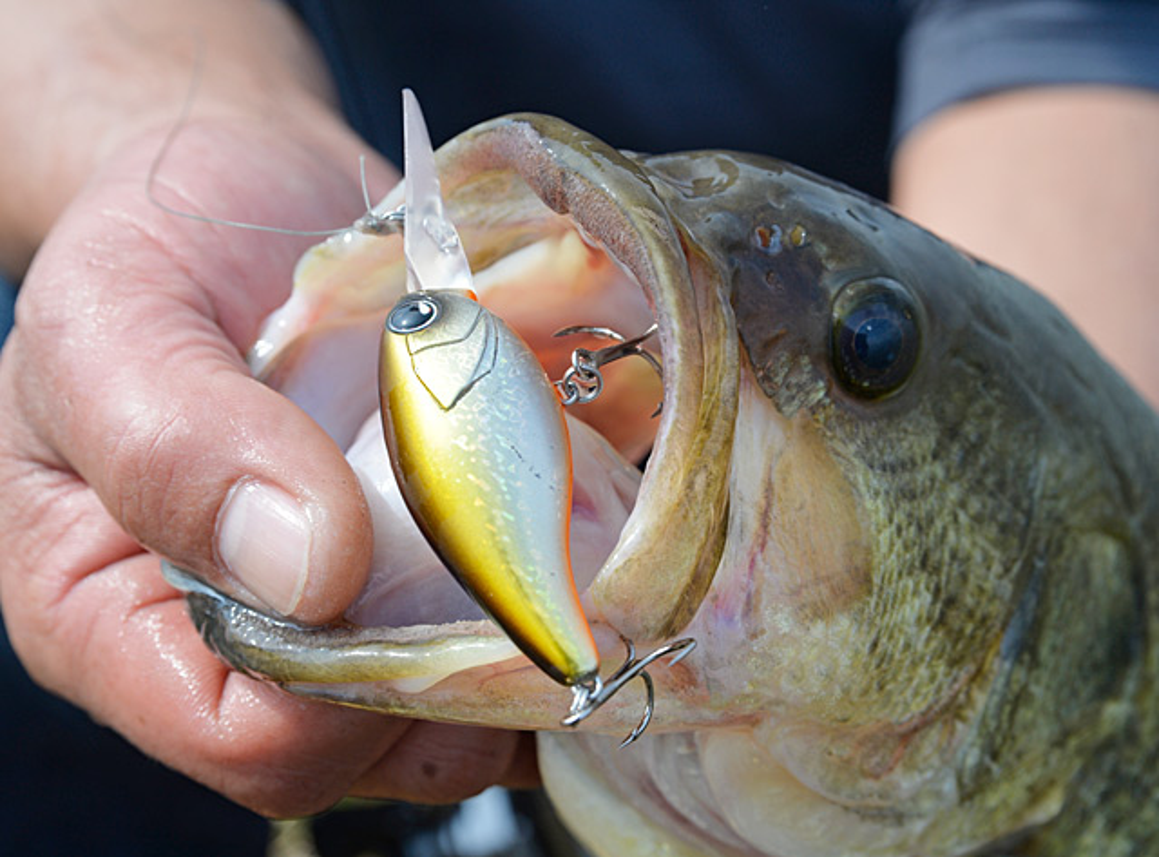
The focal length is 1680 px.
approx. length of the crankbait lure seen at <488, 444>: 3.4 inches
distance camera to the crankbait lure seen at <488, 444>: 8.7 inches
